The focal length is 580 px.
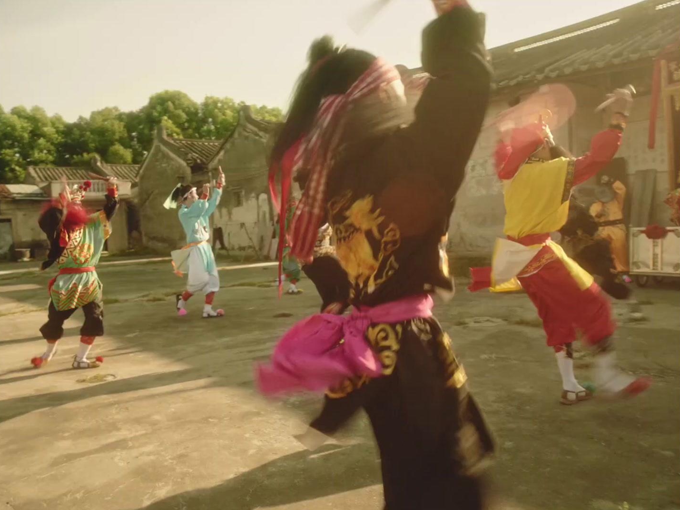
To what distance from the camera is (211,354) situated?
18.9ft

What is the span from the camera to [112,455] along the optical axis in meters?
3.39

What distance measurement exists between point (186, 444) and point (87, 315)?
7.89ft

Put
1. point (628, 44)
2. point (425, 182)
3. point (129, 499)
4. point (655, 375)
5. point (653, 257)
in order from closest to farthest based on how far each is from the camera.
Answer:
point (425, 182), point (653, 257), point (129, 499), point (655, 375), point (628, 44)

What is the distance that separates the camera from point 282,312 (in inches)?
318

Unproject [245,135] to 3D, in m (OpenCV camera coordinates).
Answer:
(-3.13, -3.96, 19.08)

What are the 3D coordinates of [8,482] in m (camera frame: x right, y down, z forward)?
(-1.81, 1.24, 3.14)

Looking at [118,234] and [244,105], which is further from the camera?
[118,234]

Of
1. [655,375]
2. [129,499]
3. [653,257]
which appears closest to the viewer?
[653,257]

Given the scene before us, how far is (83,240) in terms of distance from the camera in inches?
211

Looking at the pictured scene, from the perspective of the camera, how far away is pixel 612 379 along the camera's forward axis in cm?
324

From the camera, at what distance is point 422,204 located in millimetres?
1483

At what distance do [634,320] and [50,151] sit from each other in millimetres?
34661

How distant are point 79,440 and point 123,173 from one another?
1221 inches

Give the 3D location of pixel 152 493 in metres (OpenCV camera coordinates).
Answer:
(-0.95, 1.20, 2.91)

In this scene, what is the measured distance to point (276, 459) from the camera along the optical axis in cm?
321

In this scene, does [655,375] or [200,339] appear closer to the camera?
[655,375]

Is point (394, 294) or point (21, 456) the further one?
point (21, 456)

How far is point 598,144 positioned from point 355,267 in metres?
1.76

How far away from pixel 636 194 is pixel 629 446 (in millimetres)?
7001

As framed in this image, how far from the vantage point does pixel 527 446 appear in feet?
10.5

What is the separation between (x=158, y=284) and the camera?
41.9 ft

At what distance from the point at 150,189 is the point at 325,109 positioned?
24.6 meters
